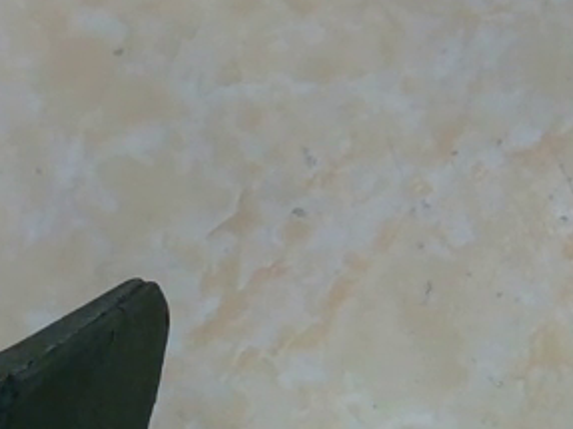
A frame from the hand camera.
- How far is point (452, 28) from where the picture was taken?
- Its depth is about 40.6 centimeters.
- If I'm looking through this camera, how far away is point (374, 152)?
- 40.0 centimeters, roughly.
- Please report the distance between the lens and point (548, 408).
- Around 38.8 centimeters.
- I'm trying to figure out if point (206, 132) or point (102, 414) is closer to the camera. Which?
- Point (102, 414).
